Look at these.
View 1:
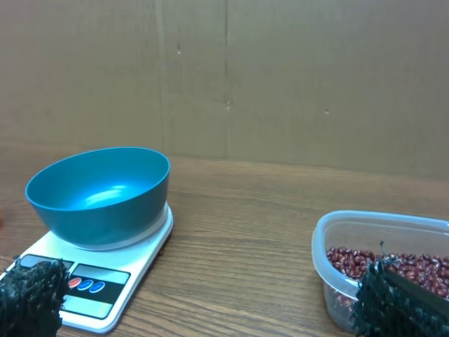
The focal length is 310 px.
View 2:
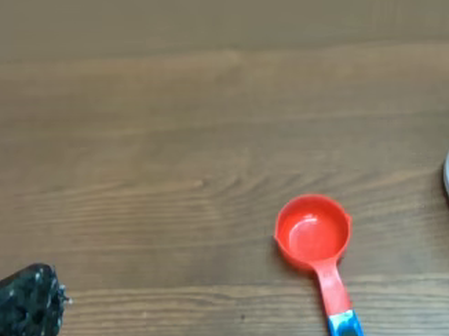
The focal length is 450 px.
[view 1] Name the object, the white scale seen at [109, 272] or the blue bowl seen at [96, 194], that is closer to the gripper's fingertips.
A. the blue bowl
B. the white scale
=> B. the white scale
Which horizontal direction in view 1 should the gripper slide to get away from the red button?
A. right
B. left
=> A. right
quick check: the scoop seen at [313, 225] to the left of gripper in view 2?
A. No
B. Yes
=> A. No
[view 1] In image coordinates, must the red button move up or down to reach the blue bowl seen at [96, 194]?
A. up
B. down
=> A. up
